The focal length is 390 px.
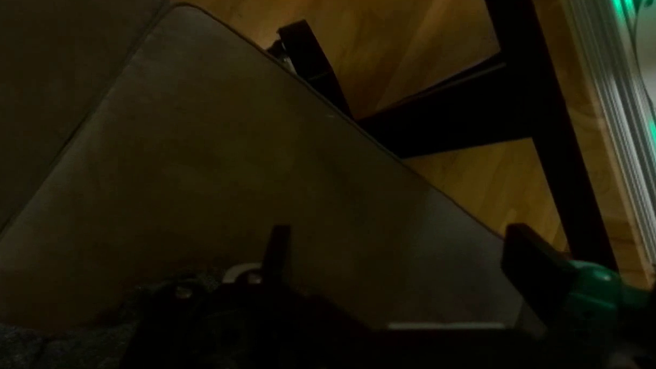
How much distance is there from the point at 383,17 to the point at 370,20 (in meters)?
0.050

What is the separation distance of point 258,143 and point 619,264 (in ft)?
1.584

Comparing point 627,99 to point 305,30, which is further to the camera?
point 305,30

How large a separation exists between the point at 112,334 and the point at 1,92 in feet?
0.971

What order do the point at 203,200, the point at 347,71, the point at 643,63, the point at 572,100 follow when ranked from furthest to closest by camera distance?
the point at 347,71, the point at 203,200, the point at 572,100, the point at 643,63

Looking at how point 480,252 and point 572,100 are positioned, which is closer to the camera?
point 572,100

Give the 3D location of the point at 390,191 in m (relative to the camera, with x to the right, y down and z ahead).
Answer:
(0.102, 0.012, 0.643)

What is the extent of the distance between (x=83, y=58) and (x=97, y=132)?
0.294ft

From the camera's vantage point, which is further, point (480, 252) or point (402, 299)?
point (480, 252)

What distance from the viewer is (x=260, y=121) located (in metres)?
0.557

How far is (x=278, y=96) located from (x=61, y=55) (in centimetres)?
26.6

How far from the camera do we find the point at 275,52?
0.957 m

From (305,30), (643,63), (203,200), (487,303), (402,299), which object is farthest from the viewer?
(305,30)

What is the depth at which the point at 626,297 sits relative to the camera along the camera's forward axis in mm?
110

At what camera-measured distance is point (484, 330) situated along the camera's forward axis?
95mm

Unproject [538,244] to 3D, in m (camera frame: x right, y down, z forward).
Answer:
(0.073, 0.021, 0.137)

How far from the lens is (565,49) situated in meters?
0.426

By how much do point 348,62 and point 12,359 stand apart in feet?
3.114

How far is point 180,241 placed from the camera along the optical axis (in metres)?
0.499

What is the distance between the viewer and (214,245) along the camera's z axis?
0.515m

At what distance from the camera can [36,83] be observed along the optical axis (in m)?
0.454

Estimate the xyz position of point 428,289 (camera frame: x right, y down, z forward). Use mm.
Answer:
(169, 176, 661)

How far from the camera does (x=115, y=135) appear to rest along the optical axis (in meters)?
0.483
